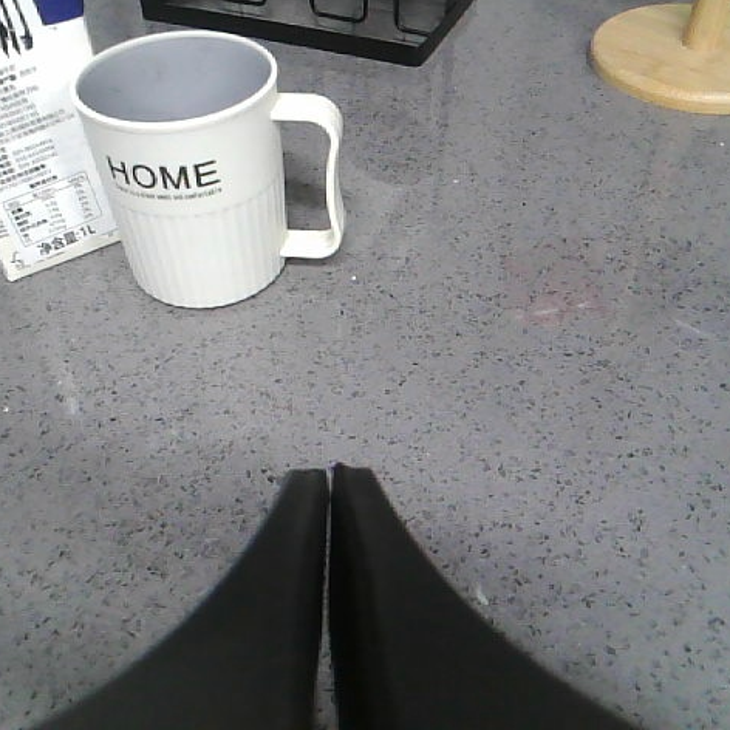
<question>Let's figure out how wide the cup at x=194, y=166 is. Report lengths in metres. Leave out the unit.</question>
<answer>0.101</answer>
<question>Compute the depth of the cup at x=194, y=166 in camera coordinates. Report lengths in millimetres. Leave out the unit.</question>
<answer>296</answer>
